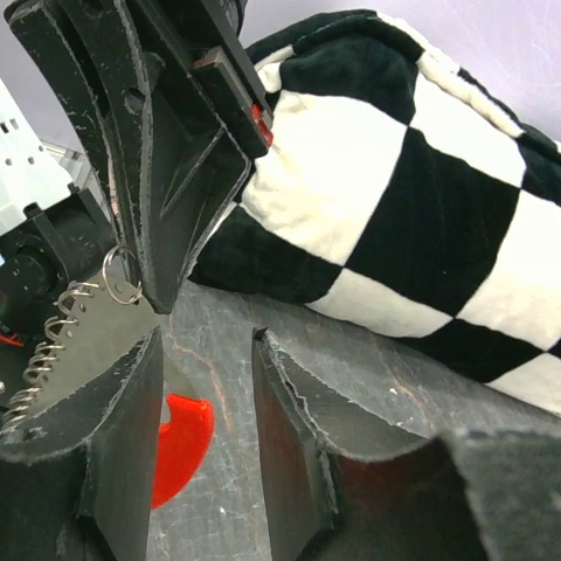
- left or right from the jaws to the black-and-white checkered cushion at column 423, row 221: Right.
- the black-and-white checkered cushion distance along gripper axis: 29.7 centimeters.
